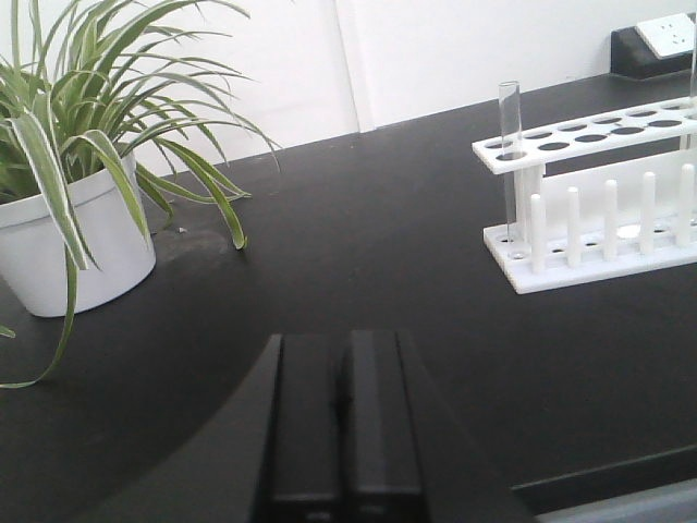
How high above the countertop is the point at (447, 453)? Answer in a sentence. Relative to the countertop, the height of the point at (447, 453) is 180 mm.
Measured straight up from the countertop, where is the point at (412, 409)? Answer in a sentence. The point at (412, 409) is 178 mm above the countertop.
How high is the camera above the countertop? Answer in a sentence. The lens's height over the countertop is 244 mm.
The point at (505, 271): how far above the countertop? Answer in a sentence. Relative to the countertop, the height of the point at (505, 271) is 0 mm.
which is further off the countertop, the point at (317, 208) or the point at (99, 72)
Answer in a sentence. Of the point at (317, 208) and the point at (99, 72), the point at (99, 72) is higher.
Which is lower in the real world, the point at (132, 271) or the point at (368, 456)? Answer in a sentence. The one that's lower is the point at (132, 271).
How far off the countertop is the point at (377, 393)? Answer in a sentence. The point at (377, 393) is 180 mm above the countertop.
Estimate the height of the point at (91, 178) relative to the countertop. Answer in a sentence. Measured up from the countertop, the point at (91, 178) is at 125 mm.
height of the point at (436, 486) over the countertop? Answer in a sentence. Relative to the countertop, the height of the point at (436, 486) is 182 mm.
